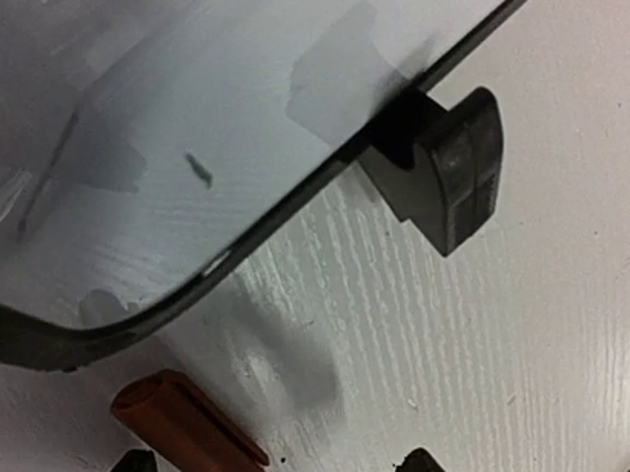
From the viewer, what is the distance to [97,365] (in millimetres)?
90

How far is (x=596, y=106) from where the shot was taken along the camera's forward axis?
134 mm

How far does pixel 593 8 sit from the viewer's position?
0.13 meters

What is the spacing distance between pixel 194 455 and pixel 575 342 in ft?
0.39

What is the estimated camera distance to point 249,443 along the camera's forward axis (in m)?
0.10

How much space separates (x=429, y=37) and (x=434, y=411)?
0.10m

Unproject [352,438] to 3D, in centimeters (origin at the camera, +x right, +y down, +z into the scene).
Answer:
(0.9, 4.8, 11.8)

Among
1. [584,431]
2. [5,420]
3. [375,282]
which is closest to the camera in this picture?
[5,420]

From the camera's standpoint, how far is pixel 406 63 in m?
0.07

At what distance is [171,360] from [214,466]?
22 mm

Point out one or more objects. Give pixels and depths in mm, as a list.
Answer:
- red cap [197, 443]: 91 mm

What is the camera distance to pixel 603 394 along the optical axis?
6.43 inches

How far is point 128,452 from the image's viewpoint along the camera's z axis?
9.5 centimetres

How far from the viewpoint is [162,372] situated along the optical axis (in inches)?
3.70

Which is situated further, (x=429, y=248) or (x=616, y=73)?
(x=616, y=73)

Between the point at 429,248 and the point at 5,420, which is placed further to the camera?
the point at 429,248

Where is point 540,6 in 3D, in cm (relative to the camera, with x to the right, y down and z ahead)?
(5.9, -5.8, 11.9)

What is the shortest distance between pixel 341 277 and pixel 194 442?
0.04 m
